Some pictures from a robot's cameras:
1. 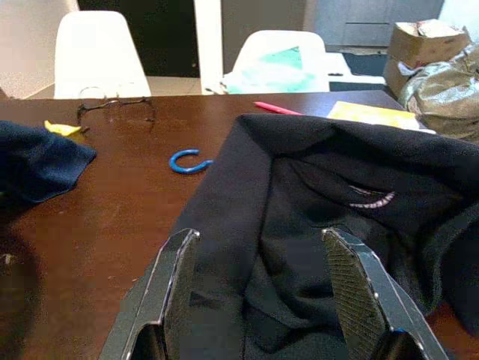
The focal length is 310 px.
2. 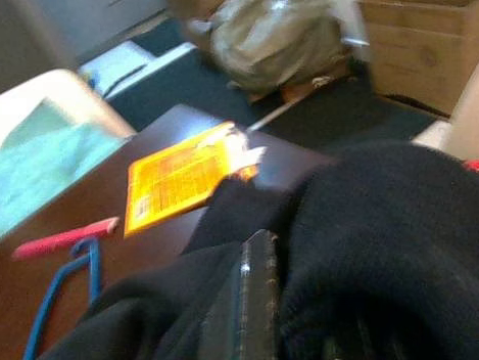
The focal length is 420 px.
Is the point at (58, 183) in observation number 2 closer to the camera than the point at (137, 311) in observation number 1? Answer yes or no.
no
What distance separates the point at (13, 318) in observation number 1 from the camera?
around 25.0 centimetres
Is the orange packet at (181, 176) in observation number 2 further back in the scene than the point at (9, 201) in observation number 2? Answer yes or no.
no
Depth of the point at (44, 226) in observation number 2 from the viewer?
around 51.1 centimetres
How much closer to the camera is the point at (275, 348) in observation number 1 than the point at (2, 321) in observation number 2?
21.1 centimetres
